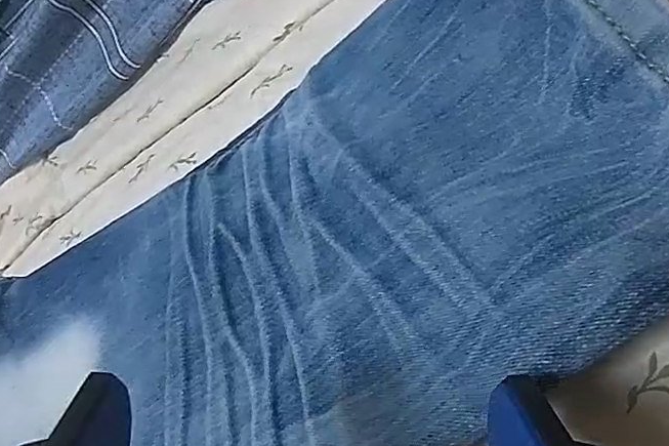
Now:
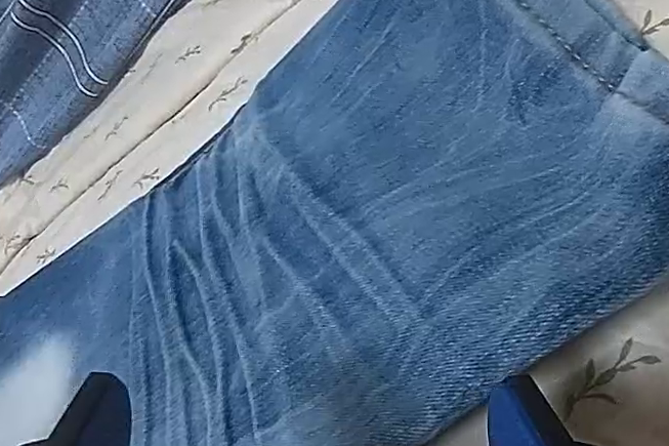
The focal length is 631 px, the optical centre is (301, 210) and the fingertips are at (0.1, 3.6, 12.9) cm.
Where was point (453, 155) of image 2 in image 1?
[517, 147]
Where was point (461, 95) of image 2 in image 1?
[524, 89]
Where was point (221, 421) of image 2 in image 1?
[268, 408]
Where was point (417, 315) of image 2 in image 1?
[489, 301]
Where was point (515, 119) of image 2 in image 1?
[579, 114]
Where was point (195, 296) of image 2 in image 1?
[240, 280]
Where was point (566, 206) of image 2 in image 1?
[636, 199]
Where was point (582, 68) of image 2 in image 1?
[647, 67]
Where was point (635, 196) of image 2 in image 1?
out of view
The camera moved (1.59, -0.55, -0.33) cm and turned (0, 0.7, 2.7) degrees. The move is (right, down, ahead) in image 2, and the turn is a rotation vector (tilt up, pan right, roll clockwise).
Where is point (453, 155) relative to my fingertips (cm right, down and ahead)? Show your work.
Match in image 1: (517, 147)
Lens distortion: too large to triangulate
Depth by eye ~ 18.1 cm
Right of the camera = (x - centre x) * depth / focal length = (453 - 301) * 18.1 / 631 = 4.4 cm
Down from the camera = (y - centre y) * depth / focal length = (155 - 210) * 18.1 / 631 = -1.6 cm
From the fingertips = (right, down, depth) - fingertips = (4.4, -1.6, 18.1) - (0.1, 3.6, 12.9) = (4.3, -5.2, 5.2) cm
If I closed now, would that point be between the fingertips? no
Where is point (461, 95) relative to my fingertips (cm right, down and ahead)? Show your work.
Match in image 1: (524, 89)
Lens distortion: too large to triangulate
Depth by eye ~ 19.1 cm
Right of the camera ~ 5.0 cm
Down from the camera ~ -3.6 cm
From the fingertips = (right, down, depth) - fingertips = (5.0, -3.6, 19.1) - (0.1, 3.6, 12.9) = (4.9, -7.2, 6.2) cm
If I closed now, would that point be between the fingertips? no
